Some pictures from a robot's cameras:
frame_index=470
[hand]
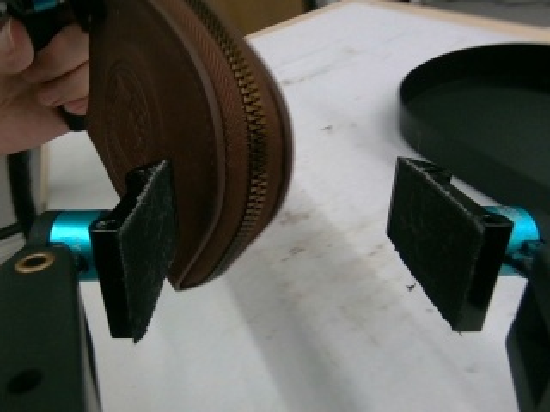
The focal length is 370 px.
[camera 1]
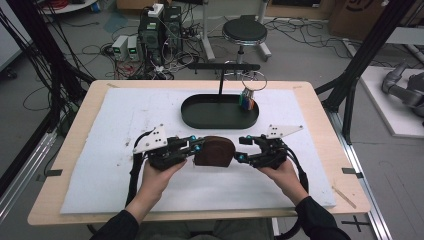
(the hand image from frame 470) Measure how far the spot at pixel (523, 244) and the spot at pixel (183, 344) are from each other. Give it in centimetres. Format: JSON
{"estimate_cm": 17.3}

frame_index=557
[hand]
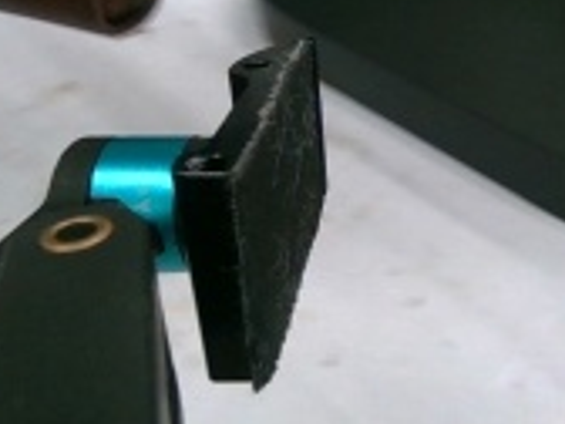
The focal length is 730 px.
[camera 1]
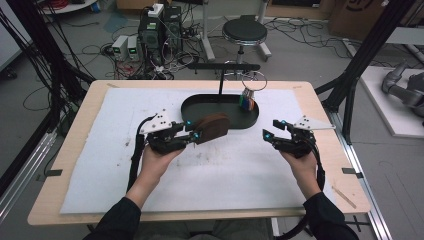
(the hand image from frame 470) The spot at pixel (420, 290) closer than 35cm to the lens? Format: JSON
{"estimate": true}

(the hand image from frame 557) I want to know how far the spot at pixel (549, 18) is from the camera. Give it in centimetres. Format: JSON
{"estimate_cm": 33.2}

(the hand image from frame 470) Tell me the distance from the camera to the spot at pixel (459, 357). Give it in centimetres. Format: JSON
{"estimate_cm": 17.5}

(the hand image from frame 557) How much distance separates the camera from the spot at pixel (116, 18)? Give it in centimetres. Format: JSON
{"estimate_cm": 18.9}

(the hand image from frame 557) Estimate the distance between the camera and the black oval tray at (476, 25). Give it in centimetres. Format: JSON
{"estimate_cm": 34.0}

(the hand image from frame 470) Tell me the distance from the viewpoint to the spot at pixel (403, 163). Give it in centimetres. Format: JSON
{"estimate_cm": 10.4}

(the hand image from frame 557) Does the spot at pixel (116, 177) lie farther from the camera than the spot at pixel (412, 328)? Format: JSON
{"estimate": false}

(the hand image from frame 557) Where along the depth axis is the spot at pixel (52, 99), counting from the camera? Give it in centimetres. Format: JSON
{"estimate_cm": 35.8}

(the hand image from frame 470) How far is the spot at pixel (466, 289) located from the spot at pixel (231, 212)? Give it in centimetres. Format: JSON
{"estimate_cm": 7.0}

